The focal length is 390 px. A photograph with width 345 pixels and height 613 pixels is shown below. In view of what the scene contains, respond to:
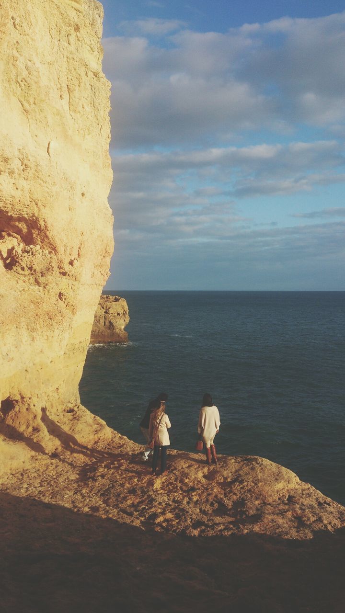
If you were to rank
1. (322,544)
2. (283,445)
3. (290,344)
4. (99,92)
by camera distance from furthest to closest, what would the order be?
(290,344) → (283,445) → (99,92) → (322,544)

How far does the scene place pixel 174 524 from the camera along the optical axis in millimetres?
7504

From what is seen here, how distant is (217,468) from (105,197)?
9755 mm

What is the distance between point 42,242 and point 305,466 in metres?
14.8

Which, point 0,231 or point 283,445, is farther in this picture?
point 283,445

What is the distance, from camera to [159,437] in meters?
9.20

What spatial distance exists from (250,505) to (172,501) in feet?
5.30

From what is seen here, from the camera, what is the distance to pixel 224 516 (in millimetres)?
7859

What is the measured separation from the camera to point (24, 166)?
9430 mm

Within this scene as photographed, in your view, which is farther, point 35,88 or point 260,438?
point 260,438

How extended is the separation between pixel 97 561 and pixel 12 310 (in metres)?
6.68

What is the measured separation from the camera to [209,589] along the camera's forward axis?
5211 mm

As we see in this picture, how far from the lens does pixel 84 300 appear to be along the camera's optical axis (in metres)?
14.3

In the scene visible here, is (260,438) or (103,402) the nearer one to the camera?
(260,438)

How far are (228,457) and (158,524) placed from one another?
3067mm

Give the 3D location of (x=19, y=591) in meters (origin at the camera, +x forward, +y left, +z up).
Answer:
(4.79, 1.86, -3.47)

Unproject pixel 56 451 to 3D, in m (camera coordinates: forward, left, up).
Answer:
(10.38, 3.06, -3.83)

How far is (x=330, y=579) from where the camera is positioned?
556 cm

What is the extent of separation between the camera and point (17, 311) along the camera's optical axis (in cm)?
1052

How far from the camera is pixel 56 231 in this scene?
35.3ft

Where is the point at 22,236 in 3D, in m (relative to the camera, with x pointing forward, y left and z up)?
(10.62, 4.04, 1.90)

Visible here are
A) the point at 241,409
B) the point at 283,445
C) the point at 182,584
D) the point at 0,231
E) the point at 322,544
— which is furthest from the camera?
the point at 241,409

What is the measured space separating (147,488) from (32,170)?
7985mm
